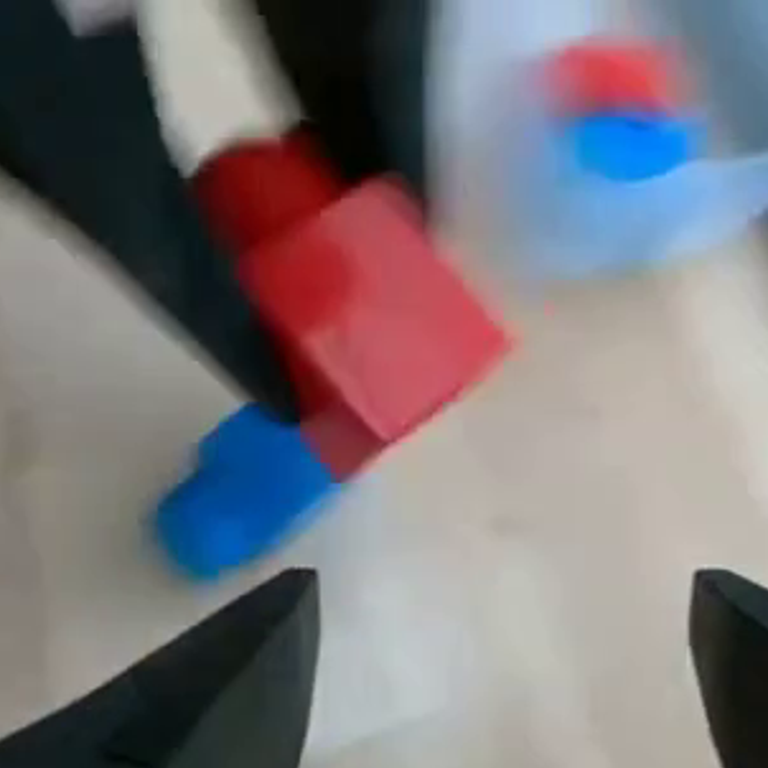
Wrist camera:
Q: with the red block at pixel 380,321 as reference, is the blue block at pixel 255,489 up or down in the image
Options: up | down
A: down
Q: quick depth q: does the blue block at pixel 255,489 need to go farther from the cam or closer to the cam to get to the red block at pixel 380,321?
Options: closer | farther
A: closer
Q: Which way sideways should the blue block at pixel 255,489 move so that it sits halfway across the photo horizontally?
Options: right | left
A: right
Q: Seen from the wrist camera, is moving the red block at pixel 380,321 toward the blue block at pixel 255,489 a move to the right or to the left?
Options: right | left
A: left
